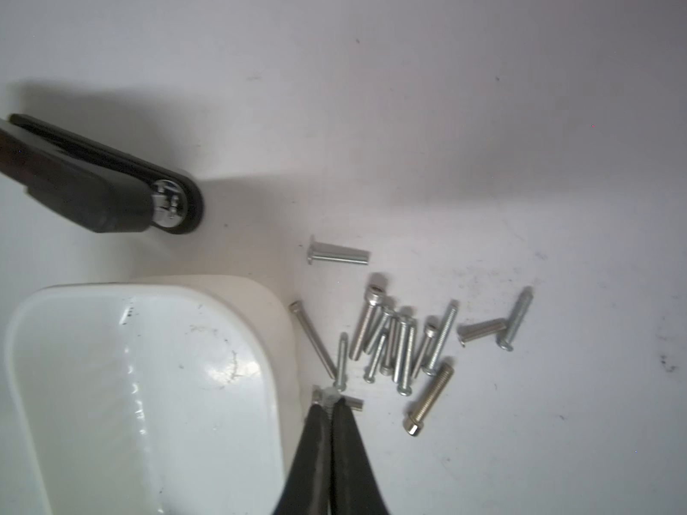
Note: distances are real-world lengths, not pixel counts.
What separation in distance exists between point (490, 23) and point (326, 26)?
85mm

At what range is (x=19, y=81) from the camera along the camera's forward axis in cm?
18.6

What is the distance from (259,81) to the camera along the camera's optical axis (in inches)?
6.64

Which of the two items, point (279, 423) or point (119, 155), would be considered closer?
point (279, 423)

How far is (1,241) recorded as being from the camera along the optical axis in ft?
0.696

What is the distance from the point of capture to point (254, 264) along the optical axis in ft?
0.621

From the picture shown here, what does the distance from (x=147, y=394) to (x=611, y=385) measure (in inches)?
12.28

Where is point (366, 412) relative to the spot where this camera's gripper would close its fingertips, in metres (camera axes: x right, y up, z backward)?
(0.022, -0.049, -0.105)

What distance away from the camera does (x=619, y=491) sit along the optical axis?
0.626 ft

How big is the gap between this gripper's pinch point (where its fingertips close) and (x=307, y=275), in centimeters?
10.1

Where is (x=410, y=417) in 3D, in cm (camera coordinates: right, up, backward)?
(4.3, -9.8, -19.5)

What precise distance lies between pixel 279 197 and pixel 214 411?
160 millimetres

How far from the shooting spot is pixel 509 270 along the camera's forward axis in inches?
6.80

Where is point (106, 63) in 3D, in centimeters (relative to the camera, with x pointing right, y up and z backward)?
(-15.6, 11.8, -17.7)

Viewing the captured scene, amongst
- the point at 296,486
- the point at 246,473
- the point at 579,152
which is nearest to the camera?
the point at 296,486

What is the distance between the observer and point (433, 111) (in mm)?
162

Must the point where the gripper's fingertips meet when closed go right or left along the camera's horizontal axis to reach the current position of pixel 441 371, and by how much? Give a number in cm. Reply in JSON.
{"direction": "right", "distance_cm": 6.7}

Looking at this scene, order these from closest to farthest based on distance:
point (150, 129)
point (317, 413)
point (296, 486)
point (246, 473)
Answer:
point (296, 486) < point (317, 413) < point (150, 129) < point (246, 473)

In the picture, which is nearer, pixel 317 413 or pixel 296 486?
pixel 296 486

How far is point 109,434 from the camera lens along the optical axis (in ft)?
0.669

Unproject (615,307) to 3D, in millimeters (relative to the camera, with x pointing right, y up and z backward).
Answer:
(148, -26, -170)

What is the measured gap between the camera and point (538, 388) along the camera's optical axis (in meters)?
0.184

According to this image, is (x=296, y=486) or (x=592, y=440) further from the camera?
(x=592, y=440)

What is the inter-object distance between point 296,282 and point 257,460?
5.41 inches

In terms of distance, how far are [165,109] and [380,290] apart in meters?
0.175

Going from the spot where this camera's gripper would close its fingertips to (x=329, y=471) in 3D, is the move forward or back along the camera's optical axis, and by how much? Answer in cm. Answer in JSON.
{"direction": "back", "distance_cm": 2.3}

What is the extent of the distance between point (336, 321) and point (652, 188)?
0.586ft
